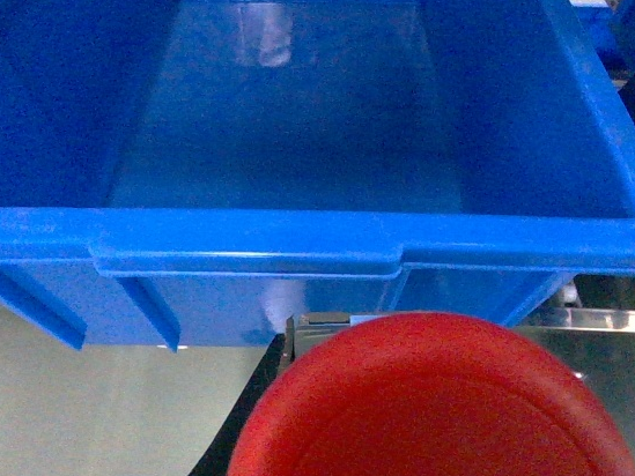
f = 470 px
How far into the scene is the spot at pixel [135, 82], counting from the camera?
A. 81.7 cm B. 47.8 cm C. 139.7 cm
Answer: B
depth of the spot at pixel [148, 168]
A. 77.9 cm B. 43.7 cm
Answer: B
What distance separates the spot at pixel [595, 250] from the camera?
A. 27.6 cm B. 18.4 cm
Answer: B
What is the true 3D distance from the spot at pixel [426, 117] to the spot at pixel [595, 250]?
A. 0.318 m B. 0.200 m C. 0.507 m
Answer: A
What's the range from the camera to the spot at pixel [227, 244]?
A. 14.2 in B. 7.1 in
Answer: B
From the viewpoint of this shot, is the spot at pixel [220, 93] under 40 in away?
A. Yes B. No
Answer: A
